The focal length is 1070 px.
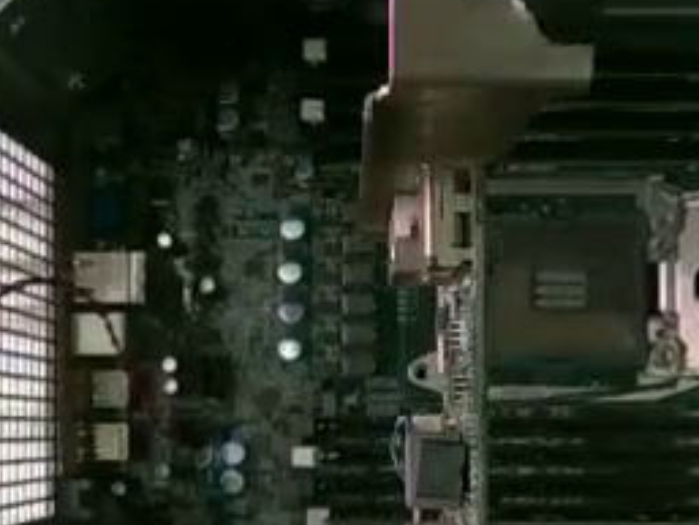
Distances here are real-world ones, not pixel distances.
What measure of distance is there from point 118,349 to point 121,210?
0.183 feet

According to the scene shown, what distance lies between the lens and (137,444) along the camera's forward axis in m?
0.368

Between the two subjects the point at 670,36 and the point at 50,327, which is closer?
the point at 50,327

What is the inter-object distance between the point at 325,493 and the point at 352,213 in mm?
97

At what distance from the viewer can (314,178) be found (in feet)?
1.251

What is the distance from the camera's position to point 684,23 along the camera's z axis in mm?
377

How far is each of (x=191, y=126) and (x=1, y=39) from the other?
0.385 feet

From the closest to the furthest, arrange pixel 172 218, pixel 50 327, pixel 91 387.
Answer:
1. pixel 50 327
2. pixel 91 387
3. pixel 172 218

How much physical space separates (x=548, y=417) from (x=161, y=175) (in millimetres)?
159

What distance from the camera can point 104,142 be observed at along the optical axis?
37.9cm

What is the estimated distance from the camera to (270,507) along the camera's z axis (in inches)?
14.39

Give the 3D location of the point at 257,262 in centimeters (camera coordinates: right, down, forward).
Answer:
(-3.2, 0.1, 37.7)

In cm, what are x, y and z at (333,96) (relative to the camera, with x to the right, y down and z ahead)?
(-0.5, -5.5, 37.9)

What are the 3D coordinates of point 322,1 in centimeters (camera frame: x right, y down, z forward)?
(-0.9, -8.4, 36.9)

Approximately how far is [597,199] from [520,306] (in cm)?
4.5

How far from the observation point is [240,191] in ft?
1.257

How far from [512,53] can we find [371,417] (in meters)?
0.257

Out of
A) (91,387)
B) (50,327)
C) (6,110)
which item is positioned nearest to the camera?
(6,110)

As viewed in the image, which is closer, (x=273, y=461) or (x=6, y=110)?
(x=6, y=110)

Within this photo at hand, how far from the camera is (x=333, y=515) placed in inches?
13.78

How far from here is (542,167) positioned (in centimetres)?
37.7

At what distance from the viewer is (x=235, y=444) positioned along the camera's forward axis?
1.195 feet
